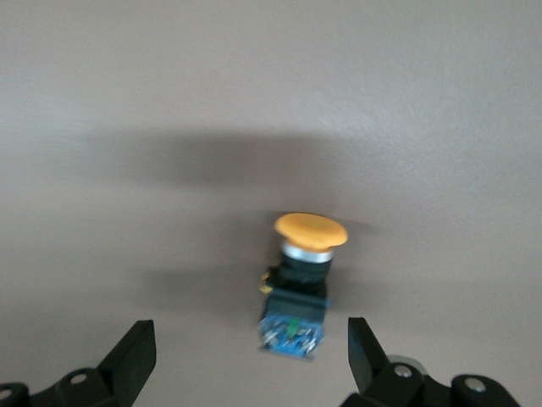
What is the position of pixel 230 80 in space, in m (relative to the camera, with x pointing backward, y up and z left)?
(-0.182, 0.069, 0.024)

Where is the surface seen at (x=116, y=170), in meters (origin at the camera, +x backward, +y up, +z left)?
(-0.197, 0.021, 0.095)

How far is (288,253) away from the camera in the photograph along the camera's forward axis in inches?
7.09

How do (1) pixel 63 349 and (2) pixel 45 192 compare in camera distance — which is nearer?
(2) pixel 45 192

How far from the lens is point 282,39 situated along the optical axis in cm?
17.6

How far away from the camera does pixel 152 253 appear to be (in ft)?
0.673

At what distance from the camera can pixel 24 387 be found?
0.328ft

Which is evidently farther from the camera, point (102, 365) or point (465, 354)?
point (465, 354)

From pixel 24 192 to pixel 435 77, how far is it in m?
0.253

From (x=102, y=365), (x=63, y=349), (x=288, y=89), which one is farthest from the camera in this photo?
(x=63, y=349)

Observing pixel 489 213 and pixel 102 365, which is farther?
pixel 489 213

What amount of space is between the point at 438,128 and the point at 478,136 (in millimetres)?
22

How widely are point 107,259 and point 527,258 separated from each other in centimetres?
25.3

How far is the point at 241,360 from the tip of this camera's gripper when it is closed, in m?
0.066

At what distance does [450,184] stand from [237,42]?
5.57 inches

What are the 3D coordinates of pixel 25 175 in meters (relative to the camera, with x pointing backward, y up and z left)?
(-0.203, 0.018, 0.155)

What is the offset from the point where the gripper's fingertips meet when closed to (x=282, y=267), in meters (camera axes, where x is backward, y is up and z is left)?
(-0.021, 0.024, -0.016)

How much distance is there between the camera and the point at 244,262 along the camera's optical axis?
7.93 inches

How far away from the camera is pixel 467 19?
167mm

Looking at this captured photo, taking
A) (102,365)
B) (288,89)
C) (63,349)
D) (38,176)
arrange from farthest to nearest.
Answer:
(63,349) > (38,176) > (288,89) > (102,365)

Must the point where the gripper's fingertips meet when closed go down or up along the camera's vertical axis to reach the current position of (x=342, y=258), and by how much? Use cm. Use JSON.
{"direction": "up", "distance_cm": 2.8}

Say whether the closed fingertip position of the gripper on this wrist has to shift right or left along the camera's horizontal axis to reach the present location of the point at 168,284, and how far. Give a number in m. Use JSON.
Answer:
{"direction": "left", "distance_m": 0.056}

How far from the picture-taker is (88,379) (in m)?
0.103

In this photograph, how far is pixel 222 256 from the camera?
0.202 metres

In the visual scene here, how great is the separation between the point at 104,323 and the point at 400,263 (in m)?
0.195

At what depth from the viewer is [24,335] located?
0.736 feet

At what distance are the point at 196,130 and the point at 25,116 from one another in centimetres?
10.6
